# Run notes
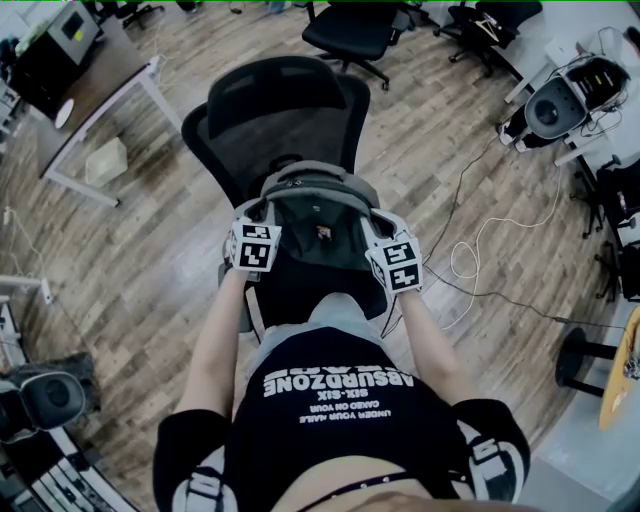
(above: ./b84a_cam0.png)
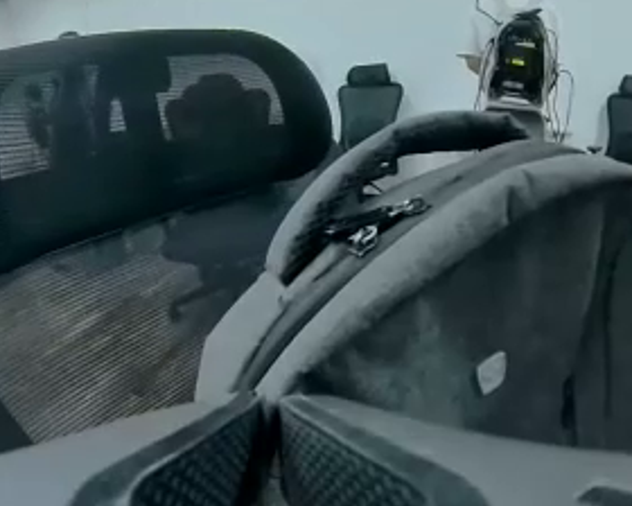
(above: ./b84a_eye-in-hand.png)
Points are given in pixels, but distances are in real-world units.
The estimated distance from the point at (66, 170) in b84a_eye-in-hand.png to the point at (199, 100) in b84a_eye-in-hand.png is 139 mm.
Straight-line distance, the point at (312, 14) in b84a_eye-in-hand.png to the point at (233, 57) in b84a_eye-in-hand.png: 2898 mm.
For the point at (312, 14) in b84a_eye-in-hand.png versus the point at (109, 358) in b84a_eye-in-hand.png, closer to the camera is the point at (109, 358) in b84a_eye-in-hand.png.
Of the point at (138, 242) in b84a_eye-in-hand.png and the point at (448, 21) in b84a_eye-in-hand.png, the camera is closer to the point at (138, 242) in b84a_eye-in-hand.png.
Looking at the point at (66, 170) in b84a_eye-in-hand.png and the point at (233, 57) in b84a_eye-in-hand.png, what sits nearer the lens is the point at (66, 170) in b84a_eye-in-hand.png.
